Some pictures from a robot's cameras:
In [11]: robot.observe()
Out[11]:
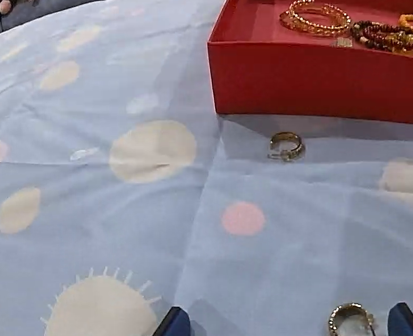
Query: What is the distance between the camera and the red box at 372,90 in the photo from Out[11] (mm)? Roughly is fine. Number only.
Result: 164
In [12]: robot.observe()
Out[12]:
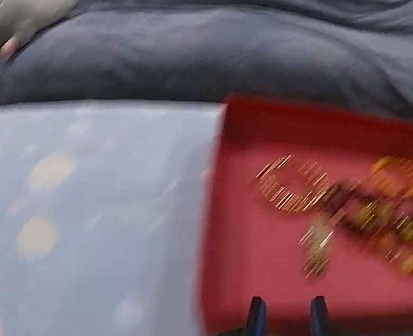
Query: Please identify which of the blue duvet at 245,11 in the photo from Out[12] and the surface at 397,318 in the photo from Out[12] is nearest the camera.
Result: surface at 397,318 in the photo from Out[12]
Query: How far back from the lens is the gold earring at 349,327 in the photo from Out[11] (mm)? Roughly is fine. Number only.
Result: 104
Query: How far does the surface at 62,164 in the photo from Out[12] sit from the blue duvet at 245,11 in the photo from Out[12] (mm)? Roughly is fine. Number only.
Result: 890
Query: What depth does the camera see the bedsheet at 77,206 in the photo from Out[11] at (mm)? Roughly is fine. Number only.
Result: 167
